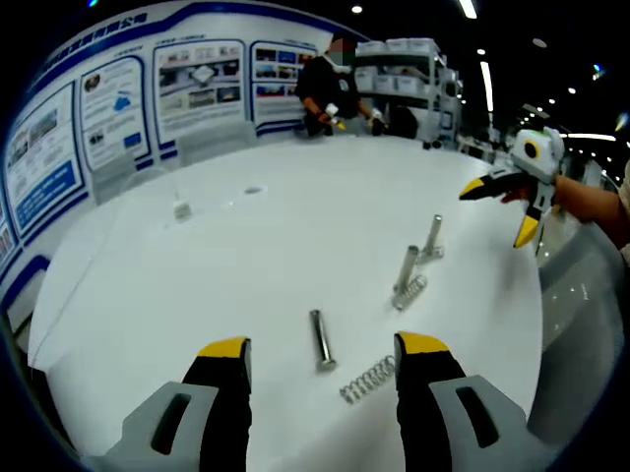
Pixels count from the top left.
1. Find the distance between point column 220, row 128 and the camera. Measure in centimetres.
85.3 centimetres
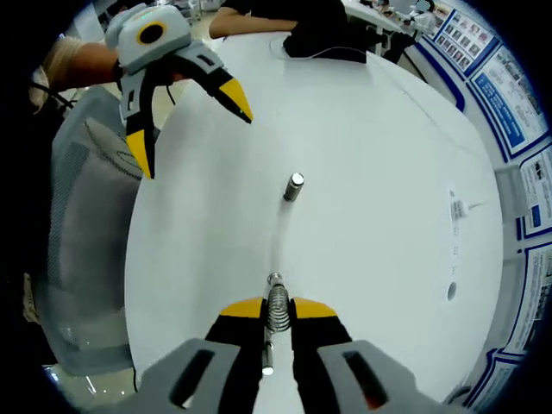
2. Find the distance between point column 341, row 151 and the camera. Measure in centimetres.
24.9 centimetres
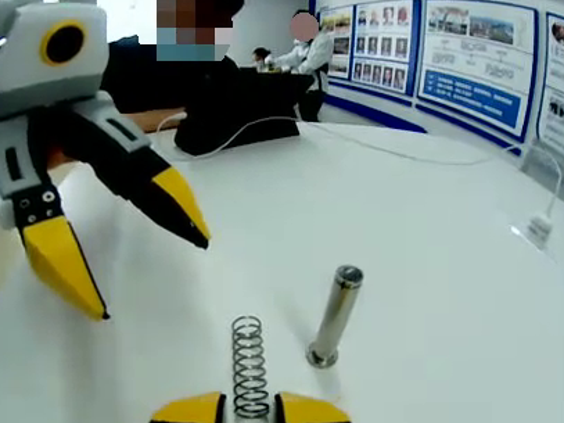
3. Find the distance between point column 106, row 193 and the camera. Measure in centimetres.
28.7 centimetres
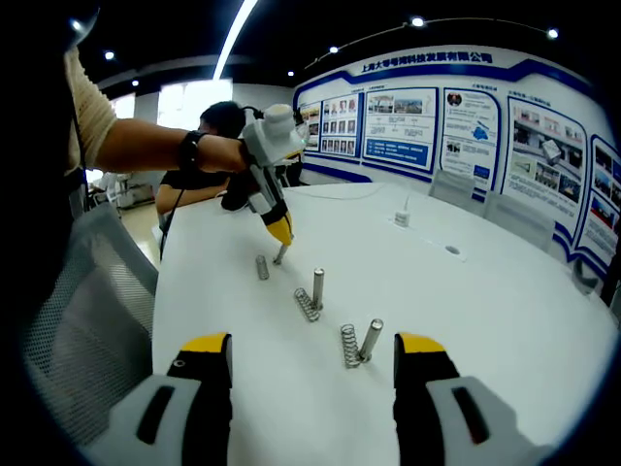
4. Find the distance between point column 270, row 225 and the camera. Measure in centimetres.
27.8 centimetres
